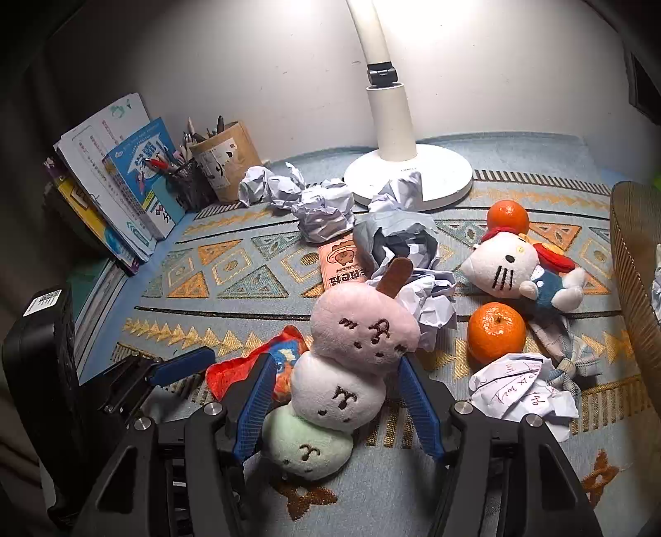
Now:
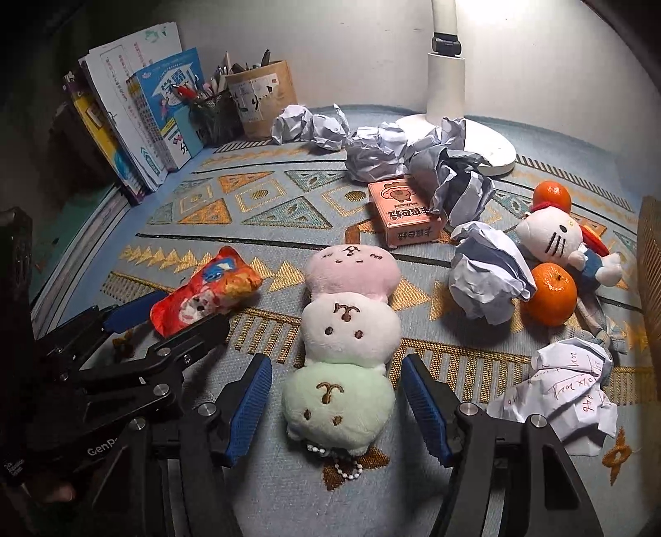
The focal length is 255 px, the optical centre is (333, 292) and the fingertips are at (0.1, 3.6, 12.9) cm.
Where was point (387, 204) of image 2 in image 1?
[331, 269]
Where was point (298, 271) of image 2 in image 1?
[261, 341]
